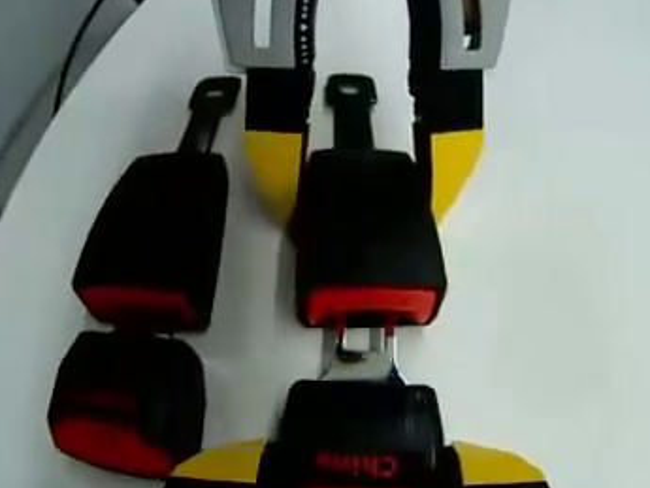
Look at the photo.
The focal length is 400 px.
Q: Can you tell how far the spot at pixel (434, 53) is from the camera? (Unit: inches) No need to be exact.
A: 5 inches
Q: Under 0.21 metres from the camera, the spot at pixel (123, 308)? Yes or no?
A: yes
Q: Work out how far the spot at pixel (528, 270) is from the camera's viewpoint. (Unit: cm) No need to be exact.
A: 17 centimetres
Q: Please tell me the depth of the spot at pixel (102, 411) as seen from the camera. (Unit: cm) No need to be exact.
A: 10 centimetres
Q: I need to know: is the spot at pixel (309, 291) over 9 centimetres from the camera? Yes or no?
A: yes
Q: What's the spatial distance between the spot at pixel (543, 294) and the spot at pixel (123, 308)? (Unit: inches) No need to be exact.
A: 7 inches
